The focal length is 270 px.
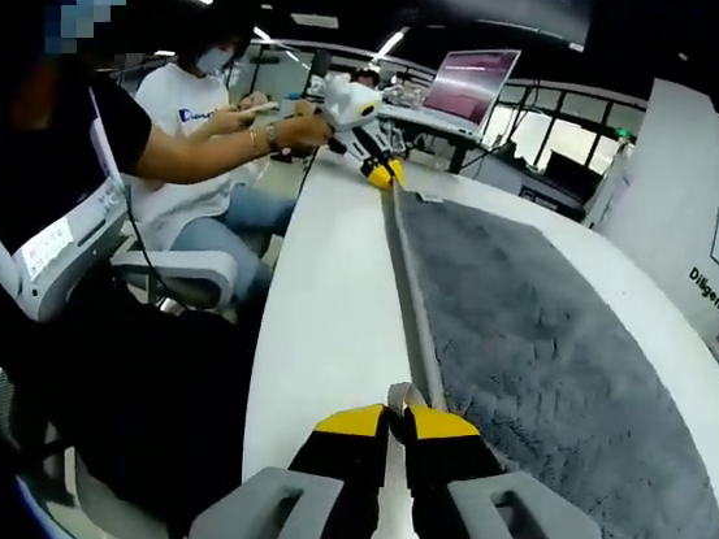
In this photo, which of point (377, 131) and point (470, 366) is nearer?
point (470, 366)

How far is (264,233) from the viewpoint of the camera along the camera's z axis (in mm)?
882

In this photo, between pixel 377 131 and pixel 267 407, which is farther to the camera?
pixel 377 131

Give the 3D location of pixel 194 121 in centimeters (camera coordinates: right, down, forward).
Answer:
(-47.2, -41.2, 58.5)

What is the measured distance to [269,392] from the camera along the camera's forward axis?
0.405 feet

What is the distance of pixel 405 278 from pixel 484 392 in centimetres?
11.9

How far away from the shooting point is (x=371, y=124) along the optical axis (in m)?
0.409

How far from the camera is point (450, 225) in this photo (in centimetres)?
34.1

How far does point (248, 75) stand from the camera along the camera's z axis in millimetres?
5131

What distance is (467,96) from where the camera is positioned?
556 millimetres

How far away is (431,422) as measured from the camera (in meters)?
0.086

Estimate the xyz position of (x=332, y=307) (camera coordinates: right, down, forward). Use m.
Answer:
(-0.018, 0.025, 0.184)

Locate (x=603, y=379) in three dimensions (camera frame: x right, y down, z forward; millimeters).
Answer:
(209, 95, 153)

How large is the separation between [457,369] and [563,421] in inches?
3.22

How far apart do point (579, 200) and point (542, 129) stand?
249.9cm

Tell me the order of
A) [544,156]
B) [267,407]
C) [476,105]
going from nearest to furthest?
[267,407], [476,105], [544,156]

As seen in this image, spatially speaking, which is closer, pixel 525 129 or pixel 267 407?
pixel 267 407

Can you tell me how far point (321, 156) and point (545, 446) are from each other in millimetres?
568

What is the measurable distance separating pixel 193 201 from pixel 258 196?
0.821 feet

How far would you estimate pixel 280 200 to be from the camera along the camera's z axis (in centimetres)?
87.9

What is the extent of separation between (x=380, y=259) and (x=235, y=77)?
24.641 feet

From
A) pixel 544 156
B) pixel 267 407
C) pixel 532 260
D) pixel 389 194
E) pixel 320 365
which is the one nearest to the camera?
pixel 267 407

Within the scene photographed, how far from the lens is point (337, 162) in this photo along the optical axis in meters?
0.506
